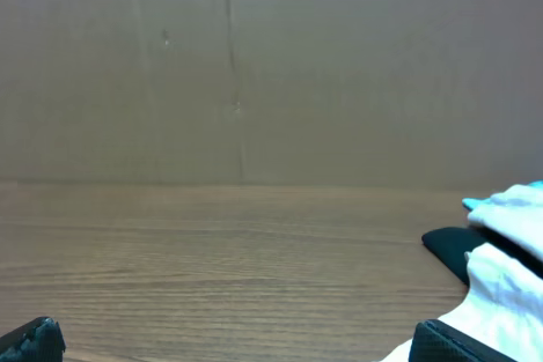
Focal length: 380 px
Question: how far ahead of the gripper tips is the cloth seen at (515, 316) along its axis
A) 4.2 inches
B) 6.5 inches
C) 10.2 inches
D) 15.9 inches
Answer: B) 6.5 inches

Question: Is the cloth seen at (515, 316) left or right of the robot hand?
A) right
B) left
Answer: A) right

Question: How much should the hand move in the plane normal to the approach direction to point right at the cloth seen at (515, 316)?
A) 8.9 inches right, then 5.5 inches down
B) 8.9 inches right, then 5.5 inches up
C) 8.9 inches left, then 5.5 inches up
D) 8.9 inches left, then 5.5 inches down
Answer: A) 8.9 inches right, then 5.5 inches down

